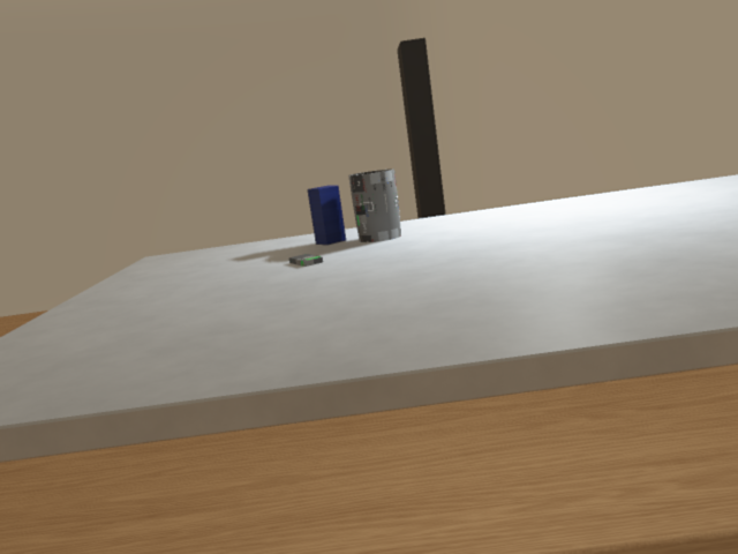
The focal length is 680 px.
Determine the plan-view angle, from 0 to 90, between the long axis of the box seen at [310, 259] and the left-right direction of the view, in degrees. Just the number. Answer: 61
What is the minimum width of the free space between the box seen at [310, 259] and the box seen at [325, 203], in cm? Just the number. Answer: 12.0
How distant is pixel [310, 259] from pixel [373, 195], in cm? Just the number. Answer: 18.5
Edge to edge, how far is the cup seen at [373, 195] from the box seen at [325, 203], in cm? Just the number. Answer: 2.6
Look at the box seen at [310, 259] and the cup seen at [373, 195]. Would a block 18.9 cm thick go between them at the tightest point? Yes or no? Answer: no
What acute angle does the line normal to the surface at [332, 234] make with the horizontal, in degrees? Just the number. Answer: 0
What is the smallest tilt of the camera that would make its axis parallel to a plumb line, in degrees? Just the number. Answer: 78
